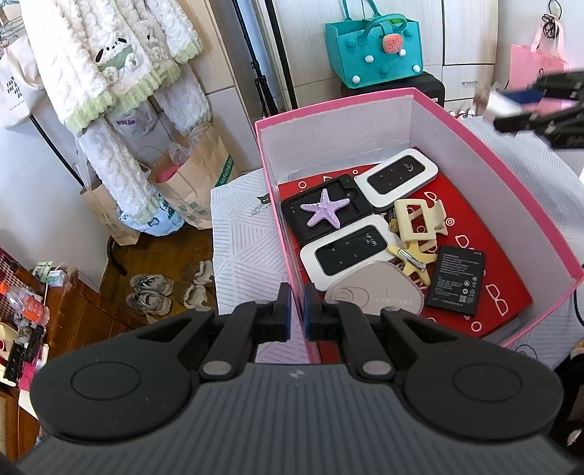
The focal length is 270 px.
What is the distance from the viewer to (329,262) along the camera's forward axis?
26.1 centimetres

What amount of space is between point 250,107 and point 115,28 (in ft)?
2.45

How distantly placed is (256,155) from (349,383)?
49.92 inches

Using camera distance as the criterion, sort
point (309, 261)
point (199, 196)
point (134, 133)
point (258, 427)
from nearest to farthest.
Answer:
point (258, 427), point (309, 261), point (199, 196), point (134, 133)

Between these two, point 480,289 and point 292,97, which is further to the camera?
point 292,97

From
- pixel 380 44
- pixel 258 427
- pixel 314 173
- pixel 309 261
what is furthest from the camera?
pixel 380 44

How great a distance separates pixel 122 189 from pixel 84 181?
0.51 m

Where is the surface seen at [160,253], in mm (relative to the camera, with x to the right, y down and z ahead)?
(-645, 136, 1207)

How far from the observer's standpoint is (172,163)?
36.45 inches

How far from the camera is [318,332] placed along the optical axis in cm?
9.5

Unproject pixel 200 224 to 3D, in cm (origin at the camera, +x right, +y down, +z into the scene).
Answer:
(-35.4, -0.3, 99.7)

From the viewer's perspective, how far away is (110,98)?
0.45 m

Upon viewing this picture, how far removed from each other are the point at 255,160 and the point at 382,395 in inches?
50.64

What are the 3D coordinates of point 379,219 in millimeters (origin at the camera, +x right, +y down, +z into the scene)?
(89, -6, 276)

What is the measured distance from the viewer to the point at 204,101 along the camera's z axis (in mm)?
958

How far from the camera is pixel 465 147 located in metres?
0.23

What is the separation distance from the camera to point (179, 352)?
0.06 m

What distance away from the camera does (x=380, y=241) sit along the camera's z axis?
0.851ft

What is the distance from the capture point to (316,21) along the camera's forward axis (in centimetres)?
73.3

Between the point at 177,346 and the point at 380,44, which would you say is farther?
the point at 380,44

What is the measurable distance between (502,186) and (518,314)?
0.12 meters

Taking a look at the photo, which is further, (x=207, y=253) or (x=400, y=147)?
(x=207, y=253)

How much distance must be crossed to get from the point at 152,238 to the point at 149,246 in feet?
0.15
